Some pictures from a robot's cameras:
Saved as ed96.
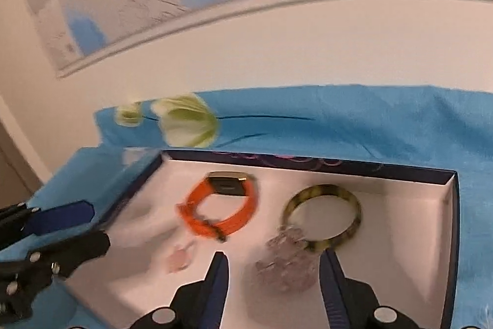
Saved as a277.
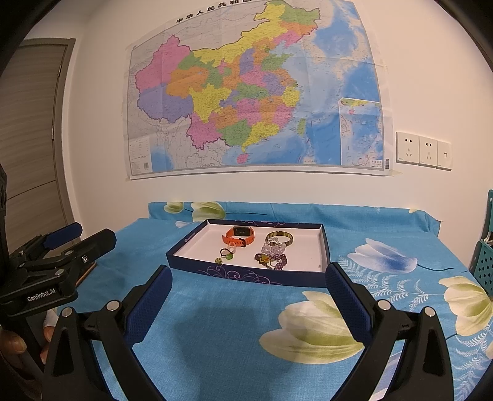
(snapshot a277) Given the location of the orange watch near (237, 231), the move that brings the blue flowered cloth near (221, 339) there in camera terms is 0.3 inches to the right, 4.4 inches up and 10.1 inches forward.
